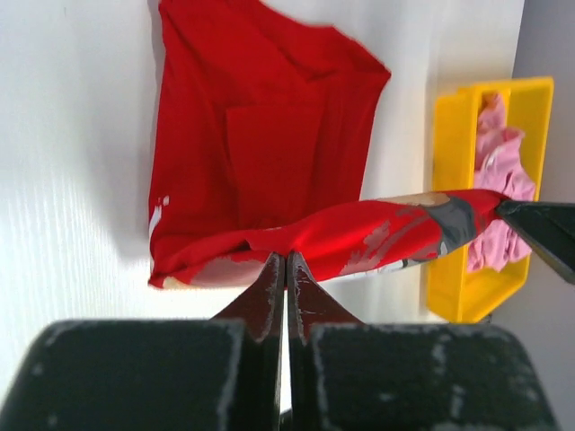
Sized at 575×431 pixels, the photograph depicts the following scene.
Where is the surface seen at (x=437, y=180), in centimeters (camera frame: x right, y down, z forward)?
(21.7, -5.4, 50.5)

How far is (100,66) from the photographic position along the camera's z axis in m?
0.242

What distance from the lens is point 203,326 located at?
1.35 inches

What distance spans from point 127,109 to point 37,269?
0.130 metres

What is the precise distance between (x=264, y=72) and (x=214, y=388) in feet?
1.027

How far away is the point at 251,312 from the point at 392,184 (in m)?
0.406

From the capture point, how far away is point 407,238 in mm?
190

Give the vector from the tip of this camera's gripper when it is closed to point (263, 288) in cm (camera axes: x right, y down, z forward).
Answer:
(-0.5, 0.3, -4.9)

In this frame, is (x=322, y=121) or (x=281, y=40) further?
(x=322, y=121)

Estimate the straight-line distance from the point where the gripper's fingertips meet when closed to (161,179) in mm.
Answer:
171

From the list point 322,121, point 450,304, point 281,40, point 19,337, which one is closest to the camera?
point 19,337

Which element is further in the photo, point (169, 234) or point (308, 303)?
point (169, 234)

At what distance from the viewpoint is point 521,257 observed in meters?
0.617

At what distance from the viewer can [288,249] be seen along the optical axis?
0.147 meters

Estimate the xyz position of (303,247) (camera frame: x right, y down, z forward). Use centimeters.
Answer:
(0.7, 1.3, 15.1)

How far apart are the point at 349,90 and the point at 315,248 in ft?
0.876

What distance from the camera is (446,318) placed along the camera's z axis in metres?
0.541

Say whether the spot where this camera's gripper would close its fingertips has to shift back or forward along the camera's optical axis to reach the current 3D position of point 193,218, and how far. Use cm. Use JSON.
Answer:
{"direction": "forward", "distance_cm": 15.3}

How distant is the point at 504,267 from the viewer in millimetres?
669

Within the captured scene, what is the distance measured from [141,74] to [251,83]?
9.0cm

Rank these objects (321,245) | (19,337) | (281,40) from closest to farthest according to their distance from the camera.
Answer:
(321,245)
(19,337)
(281,40)

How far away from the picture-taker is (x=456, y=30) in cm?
47.9

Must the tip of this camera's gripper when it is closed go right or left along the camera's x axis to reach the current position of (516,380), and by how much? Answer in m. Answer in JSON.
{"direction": "right", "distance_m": 0.022}

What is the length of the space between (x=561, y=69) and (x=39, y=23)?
2.440 feet

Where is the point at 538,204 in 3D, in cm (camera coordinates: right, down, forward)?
(20.3, -1.0, 28.1)

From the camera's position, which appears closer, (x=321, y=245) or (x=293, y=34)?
(x=321, y=245)

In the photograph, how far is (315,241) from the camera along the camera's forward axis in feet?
0.512
